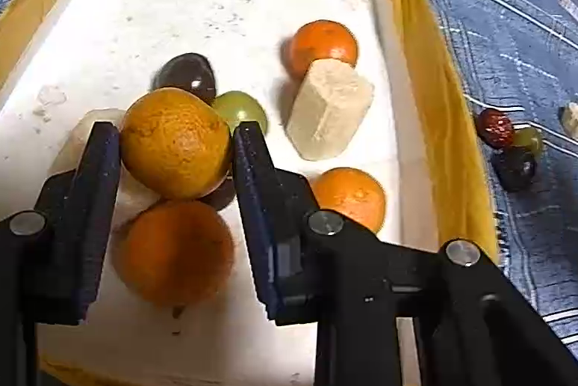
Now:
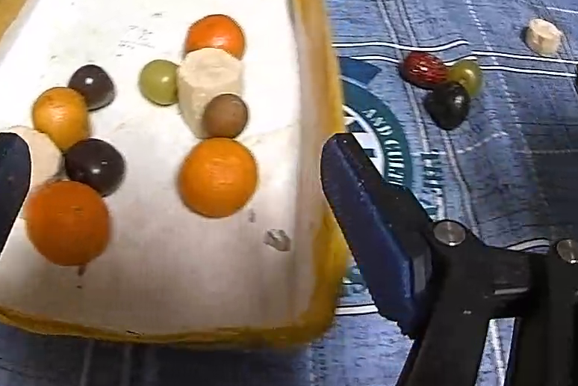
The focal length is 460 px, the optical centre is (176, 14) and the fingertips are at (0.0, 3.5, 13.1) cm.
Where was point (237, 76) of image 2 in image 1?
[367, 99]
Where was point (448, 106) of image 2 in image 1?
[517, 170]
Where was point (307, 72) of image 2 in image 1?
[408, 104]
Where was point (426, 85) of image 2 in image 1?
[496, 144]
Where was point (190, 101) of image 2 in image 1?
[315, 116]
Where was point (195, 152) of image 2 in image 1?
[325, 180]
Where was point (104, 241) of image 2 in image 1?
[220, 279]
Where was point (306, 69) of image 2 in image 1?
[406, 102]
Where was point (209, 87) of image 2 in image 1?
[343, 106]
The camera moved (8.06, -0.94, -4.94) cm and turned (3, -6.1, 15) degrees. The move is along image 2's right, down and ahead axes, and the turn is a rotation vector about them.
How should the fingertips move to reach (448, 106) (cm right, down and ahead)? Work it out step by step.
Same point in image 1: (517, 170)
Lens distortion: too large to triangulate
Depth ~ 22.0 cm
Right of the camera ~ 15.2 cm
Down from the camera ~ 5.1 cm
Offset = (right, down, depth) - fingertips = (15.2, 5.1, 22.0) - (0.0, 3.5, 13.1) = (15.2, 1.6, 8.9) cm
Would the fingertips close on that exact spot? no
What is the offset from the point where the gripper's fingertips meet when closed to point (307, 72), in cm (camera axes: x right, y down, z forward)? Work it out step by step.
Same point in image 1: (408, 104)
Lens distortion: too large to triangulate
Depth ~ 24.5 cm
Right of the camera ~ 7.2 cm
Down from the camera ~ 3.2 cm
Offset = (right, down, depth) - fingertips = (7.2, 3.2, 24.5) - (0.0, 3.5, 13.1) = (7.2, -0.3, 11.4) cm
Would the fingertips close on that exact spot? no
